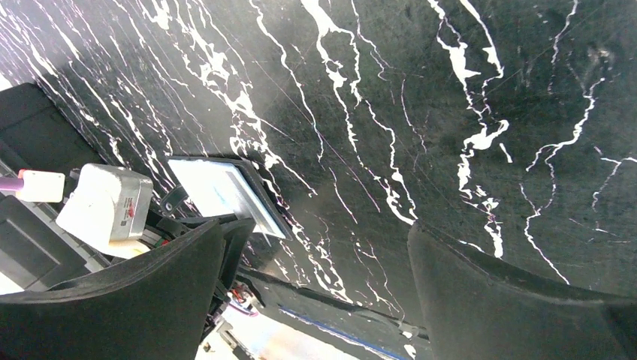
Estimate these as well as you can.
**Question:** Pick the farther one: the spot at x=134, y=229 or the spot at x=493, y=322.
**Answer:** The spot at x=134, y=229

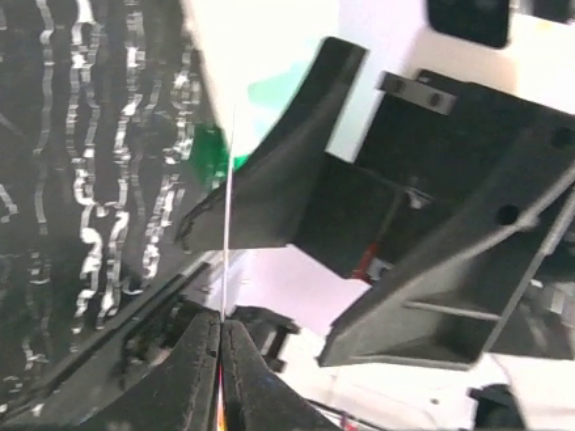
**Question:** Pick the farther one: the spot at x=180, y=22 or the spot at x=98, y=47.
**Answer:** The spot at x=180, y=22

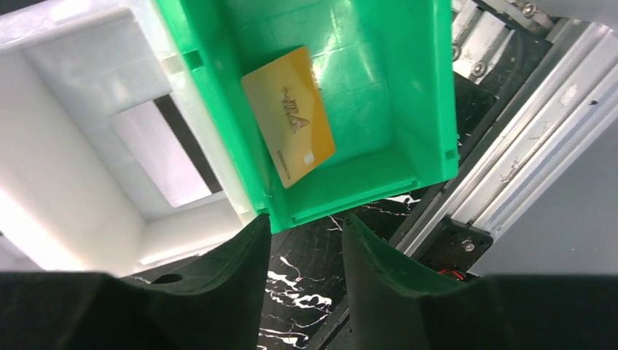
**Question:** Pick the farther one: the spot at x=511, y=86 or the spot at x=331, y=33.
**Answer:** The spot at x=511, y=86

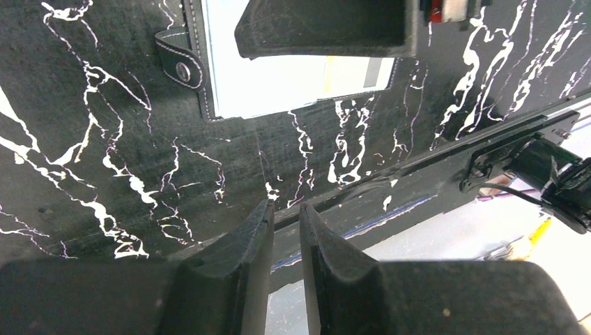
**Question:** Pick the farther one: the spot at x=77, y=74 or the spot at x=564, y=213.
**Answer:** The spot at x=564, y=213

